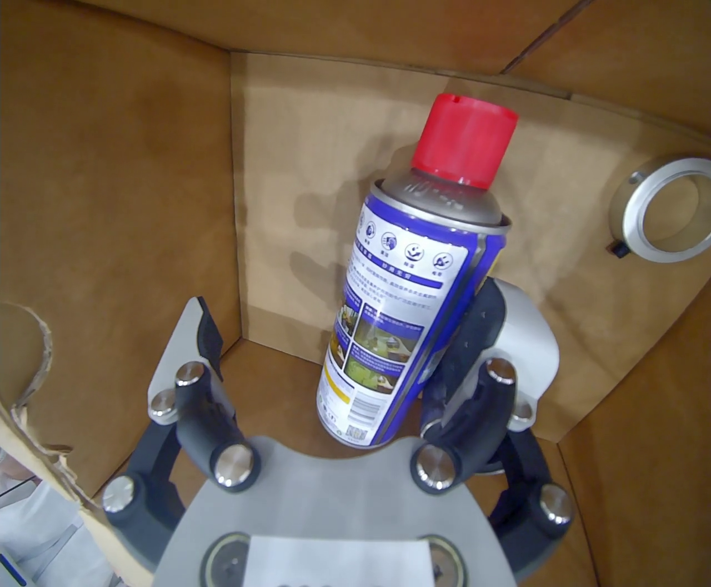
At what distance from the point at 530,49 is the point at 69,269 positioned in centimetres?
17.9

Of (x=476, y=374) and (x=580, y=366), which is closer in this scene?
(x=476, y=374)

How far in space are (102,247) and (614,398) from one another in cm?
30.7

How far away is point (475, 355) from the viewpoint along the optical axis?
8.4cm

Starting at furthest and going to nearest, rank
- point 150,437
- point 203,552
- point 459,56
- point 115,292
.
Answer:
point 115,292 > point 459,56 > point 150,437 > point 203,552

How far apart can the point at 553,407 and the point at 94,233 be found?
0.293m

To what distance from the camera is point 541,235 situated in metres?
0.136

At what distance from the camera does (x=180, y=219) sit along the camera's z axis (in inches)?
5.57

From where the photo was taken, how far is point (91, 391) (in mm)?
117

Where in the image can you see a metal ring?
[660,217]

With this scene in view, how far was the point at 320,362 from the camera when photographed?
234 millimetres

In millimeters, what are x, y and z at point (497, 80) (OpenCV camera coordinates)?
(70, -92, 112)

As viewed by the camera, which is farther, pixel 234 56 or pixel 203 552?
pixel 234 56

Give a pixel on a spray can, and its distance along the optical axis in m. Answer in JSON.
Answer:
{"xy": [411, 301], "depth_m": 0.108}

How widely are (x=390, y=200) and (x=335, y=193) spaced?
68 millimetres

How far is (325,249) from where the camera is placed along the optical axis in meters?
0.180

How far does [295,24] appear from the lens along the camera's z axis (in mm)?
89

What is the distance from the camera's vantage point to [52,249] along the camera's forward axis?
3.52 inches

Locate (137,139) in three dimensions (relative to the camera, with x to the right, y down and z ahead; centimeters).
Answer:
(-8.7, -6.1, 10.7)
